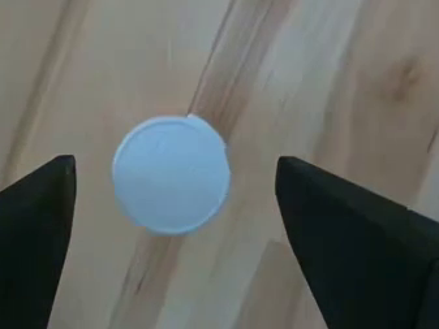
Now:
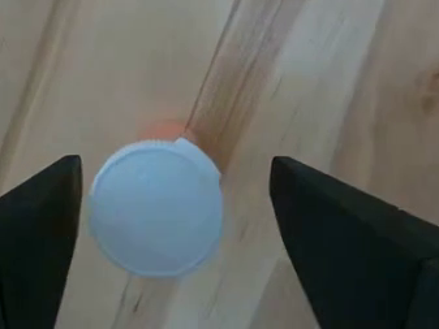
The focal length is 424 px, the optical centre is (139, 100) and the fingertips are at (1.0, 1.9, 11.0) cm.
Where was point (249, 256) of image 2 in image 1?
[245, 235]
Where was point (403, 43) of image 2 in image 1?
[376, 42]
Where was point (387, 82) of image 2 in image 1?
[364, 76]
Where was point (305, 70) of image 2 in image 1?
[292, 66]
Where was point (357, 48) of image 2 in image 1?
[337, 46]
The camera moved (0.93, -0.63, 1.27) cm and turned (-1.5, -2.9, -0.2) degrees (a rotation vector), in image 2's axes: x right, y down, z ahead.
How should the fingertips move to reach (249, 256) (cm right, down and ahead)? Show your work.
In image 1: (245, 235)
Lens distortion: small
Corrected for the turn = (245, 235) rotated by (1.5, 2.9, 0.2) degrees = (267, 225)
Disparity in y = 225 - 256 = -31 px
Pixels from centre = 225 - 100 = 125 px
Depth = (focal length * move down - pixels from centre * move ahead) / disparity = (424 * (-0.63) - 125 * 1.27) / (-31) = (-267.12 - 158.75) / (-31) = -425.87 / (-31) = 13.7 cm
Right of the camera = (x - centre x) * depth / focal length = (249 - 139) * 13.7 / 424 = 3.6 cm
Down from the camera = (y - centre y) * depth / focal length = (256 - 100) * 13.7 / 424 = 5.0 cm
From the fingertips = (right, down, depth) - fingertips = (3.6, 5.0, 13.7) - (1.0, 1.9, 11.0) = (2.6, 3.1, 2.7) cm
Between the fingers? no
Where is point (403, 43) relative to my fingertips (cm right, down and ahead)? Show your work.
In image 1: (376, 42)
Lens distortion: small
Corrected for the turn = (376, 42) rotated by (1.5, 2.9, 0.2) degrees = (406, 30)
Disparity in y = 30 - 43 = -13 px
Pixels from centre = 30 - 100 = -70 px
Depth = (focal length * move down - pixels from centre * move ahead) / disparity = (424 * (-0.63) - (-70) * 1.27) / (-13) = (-267.12 - (-88.9)) / (-13) = -178.22 / (-13) = 13.7 cm
Right of the camera = (x - centre x) * depth / focal length = (403 - 139) * 13.7 / 424 = 8.5 cm
Down from the camera = (y - centre y) * depth / focal length = (43 - 100) * 13.7 / 424 = -1.8 cm
From the fingertips = (right, down, depth) - fingertips = (8.5, -1.8, 13.7) - (1.0, 1.9, 11.0) = (7.5, -3.7, 2.7) cm
Between the fingers? no
